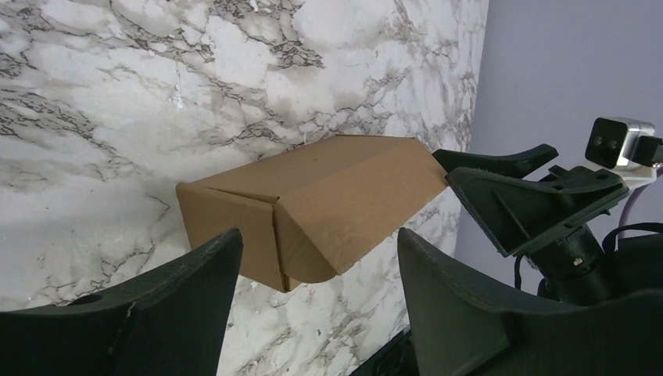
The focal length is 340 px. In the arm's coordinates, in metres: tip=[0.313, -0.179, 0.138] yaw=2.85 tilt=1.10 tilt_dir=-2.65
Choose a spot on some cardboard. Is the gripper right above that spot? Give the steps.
Cardboard: at (316, 201)
Going straight down, the gripper lands at: (255, 220)
Error right in the image ≈ 0.028 m
Error up in the image ≈ 0.007 m
Image right, in the arm's axes = (cos(yaw), sin(yaw)) = (cos(2.85), sin(2.85)) = (-0.958, 0.287)
Image up, in the arm's axes = (-sin(yaw), cos(yaw)) = (-0.287, -0.958)
Move = error right × image right + error up × image up = 0.028 × (-0.958, 0.287) + 0.007 × (-0.287, -0.958) = (-0.029, 0.001) m
Goal = tip + move = (0.313, -0.179) + (-0.029, 0.001) = (0.284, -0.178) m
Length of the move = √((-0.029)² + 0.001²) = 0.029 m
Lined up (within 0.02 m)? 0.029 ≥ 0.02, so no
